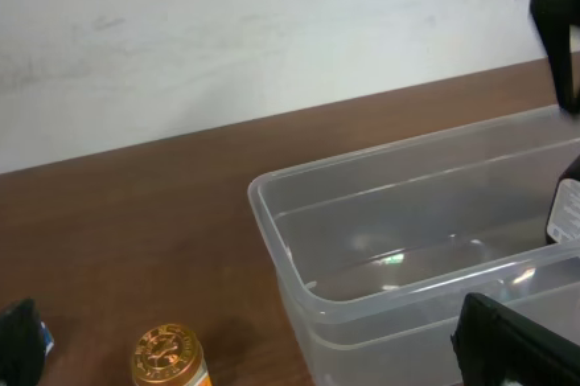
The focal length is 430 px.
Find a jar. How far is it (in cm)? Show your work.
Pixel: (171, 378)
Edge pixels: (133, 379), (203, 359)
Apparent span = sqrt((203 - 133)^2 + (379 - 359)^2) = 73 px
True span: about 3.9 cm
Distance = focal length * true span / apparent span = 430 * 3.9 / 73 = 23.0 cm
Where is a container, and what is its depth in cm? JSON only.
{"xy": [400, 224], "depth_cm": 33.9}
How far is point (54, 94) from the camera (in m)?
0.568
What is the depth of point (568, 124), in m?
0.331
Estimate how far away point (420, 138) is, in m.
0.311
